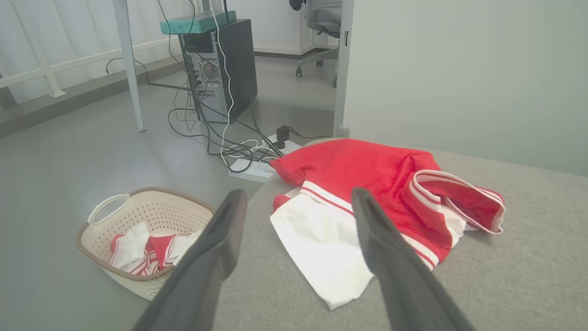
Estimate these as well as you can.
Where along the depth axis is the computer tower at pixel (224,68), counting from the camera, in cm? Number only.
124.5

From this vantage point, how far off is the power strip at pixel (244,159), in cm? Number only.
116.3

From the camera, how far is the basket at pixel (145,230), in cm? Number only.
74.6

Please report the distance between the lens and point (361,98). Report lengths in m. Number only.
0.746

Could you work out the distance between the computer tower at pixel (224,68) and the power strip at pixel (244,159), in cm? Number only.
45.2

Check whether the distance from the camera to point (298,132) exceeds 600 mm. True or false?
true

